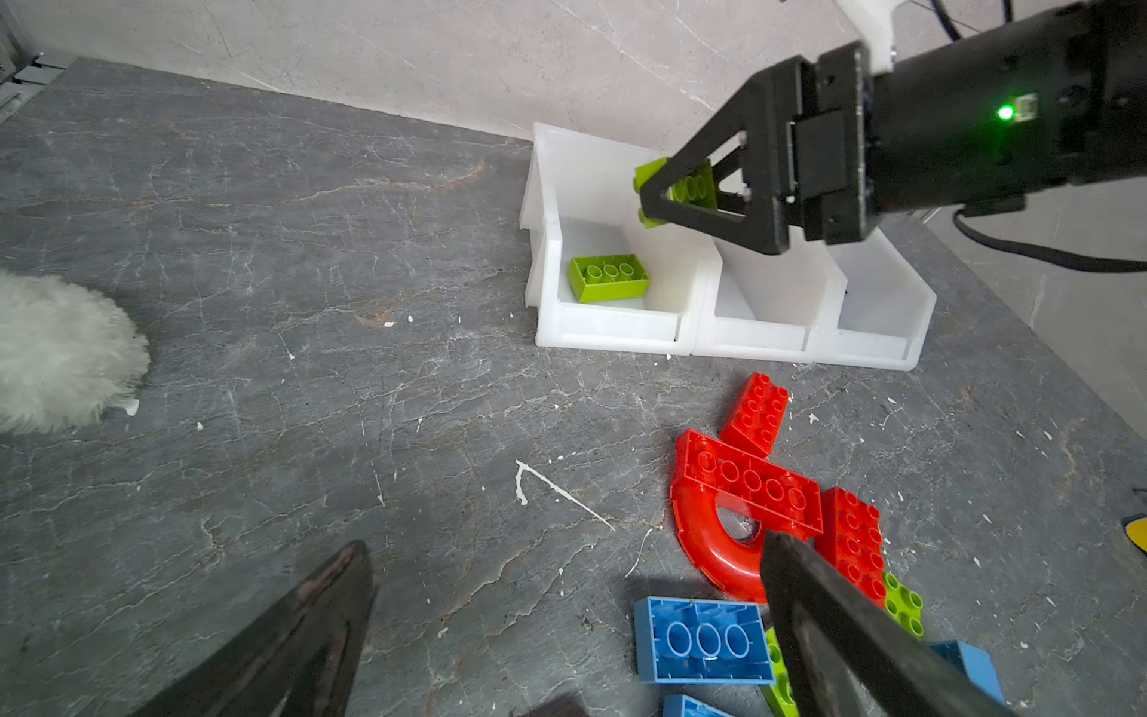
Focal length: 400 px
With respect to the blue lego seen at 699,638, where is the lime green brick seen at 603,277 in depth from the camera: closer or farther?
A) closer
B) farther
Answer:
B
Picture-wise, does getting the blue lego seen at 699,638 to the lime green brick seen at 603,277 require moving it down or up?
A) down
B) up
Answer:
B
